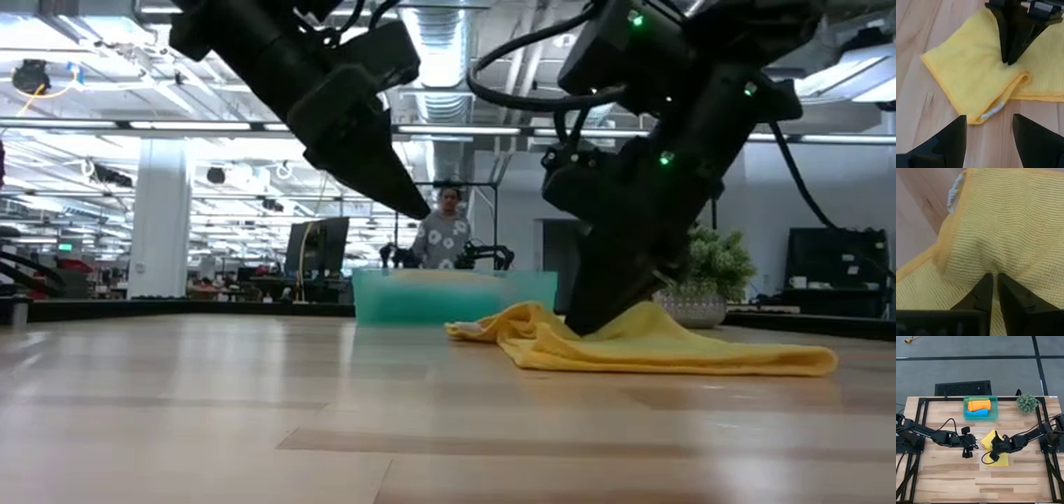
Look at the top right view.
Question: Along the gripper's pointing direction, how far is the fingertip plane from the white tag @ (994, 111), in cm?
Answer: 8cm.

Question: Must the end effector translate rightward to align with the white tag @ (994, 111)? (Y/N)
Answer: Y

